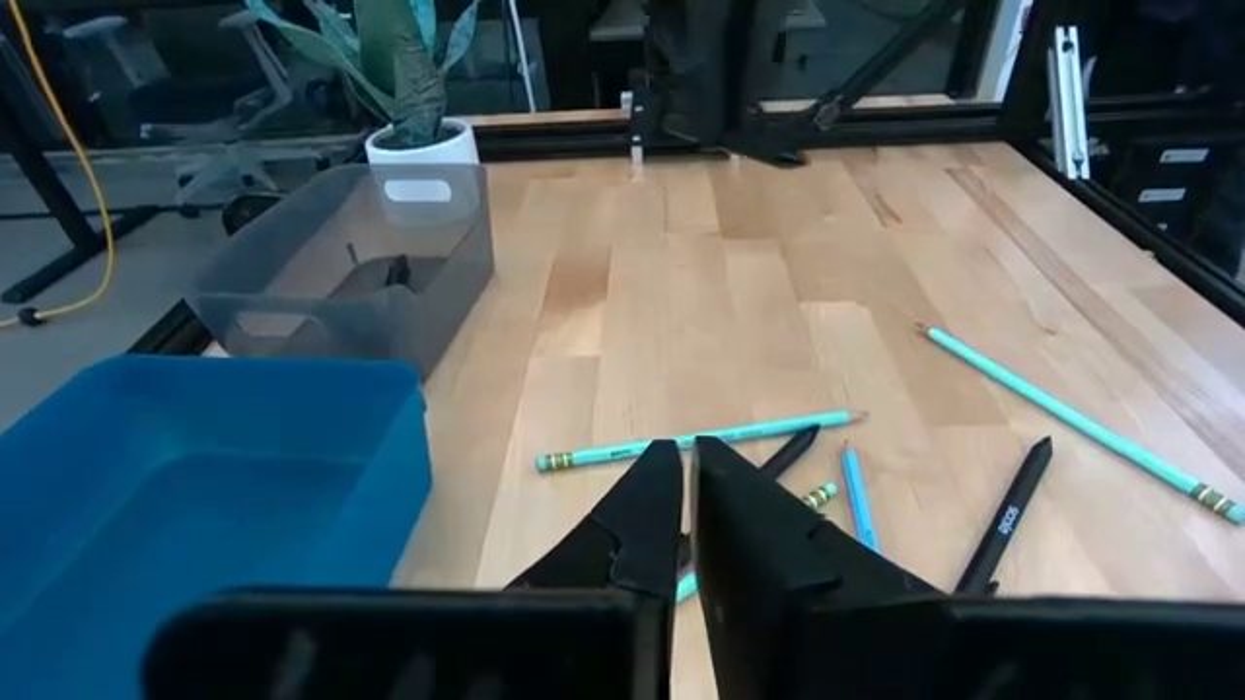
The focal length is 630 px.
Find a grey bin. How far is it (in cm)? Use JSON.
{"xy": [353, 273], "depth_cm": 51.9}
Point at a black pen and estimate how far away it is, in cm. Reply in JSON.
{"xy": [1004, 522], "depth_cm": 29.2}
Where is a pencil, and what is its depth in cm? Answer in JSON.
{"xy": [1113, 440], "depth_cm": 33.1}
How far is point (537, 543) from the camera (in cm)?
30.7
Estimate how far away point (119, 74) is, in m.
2.719
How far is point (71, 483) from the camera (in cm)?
31.3
